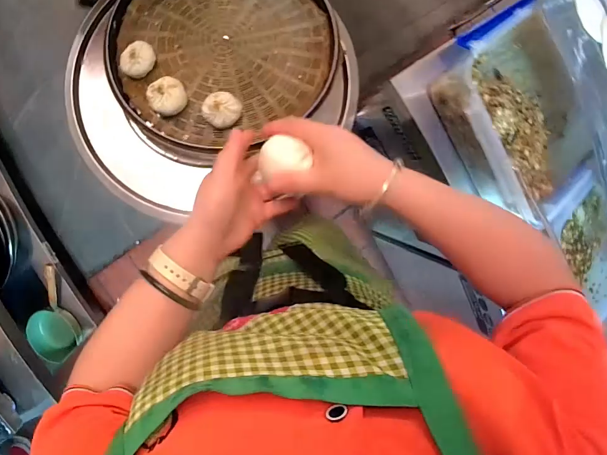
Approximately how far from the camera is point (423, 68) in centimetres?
50.5

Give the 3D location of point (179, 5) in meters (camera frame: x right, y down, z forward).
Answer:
(-0.216, -0.414, 0.598)

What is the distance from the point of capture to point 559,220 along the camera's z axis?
42.3cm

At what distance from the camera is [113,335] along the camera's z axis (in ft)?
0.99

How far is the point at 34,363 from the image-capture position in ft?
2.05

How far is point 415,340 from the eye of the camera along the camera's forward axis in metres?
0.22

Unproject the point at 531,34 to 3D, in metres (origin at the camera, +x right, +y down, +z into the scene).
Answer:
(0.416, -0.311, 0.514)

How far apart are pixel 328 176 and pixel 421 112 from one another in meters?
0.23

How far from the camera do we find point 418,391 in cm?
19.3

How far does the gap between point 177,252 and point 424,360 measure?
0.759ft

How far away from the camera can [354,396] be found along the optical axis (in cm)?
19.2

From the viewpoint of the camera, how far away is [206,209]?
338mm

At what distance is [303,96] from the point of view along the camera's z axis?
25.70 inches

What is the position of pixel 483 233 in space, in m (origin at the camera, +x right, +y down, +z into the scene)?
(0.166, 0.008, 0.323)
